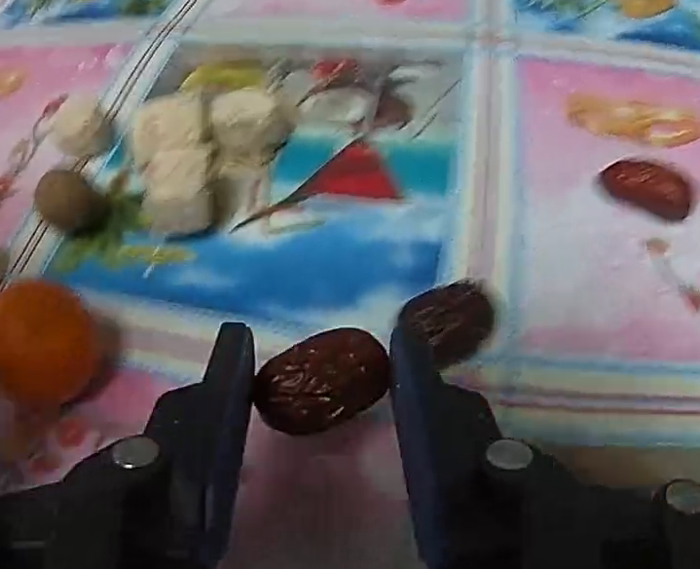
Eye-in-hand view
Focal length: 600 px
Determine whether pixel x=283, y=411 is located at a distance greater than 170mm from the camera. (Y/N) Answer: N.
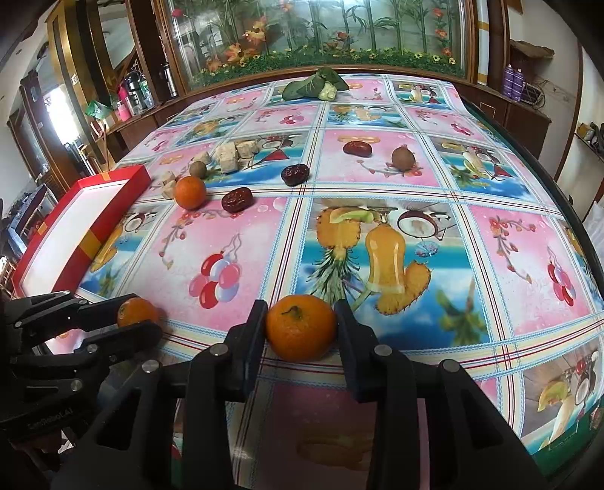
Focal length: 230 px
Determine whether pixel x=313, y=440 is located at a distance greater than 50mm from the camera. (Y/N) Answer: Y.
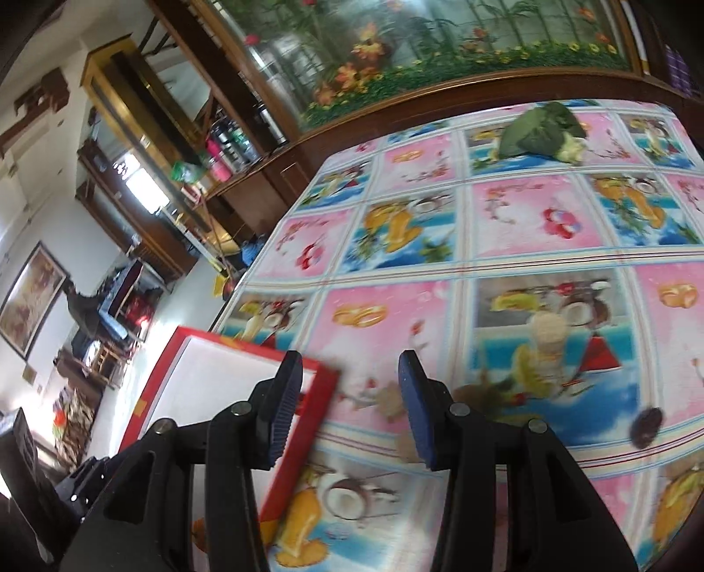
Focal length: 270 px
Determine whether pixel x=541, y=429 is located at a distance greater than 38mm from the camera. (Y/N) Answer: Y.
